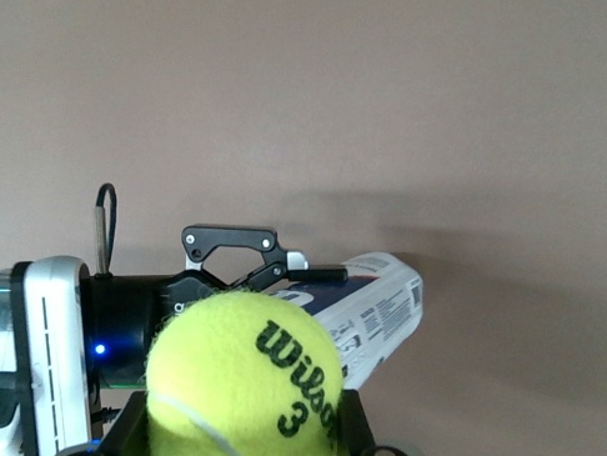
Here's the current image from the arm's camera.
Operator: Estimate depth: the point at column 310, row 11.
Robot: 428 millimeters.
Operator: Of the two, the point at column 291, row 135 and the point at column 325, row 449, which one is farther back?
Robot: The point at column 291, row 135.
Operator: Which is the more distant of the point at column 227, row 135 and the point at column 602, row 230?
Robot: The point at column 227, row 135.
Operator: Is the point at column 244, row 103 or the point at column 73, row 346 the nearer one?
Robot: The point at column 73, row 346.
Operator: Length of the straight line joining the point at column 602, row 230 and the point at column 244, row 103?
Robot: 322 millimeters.
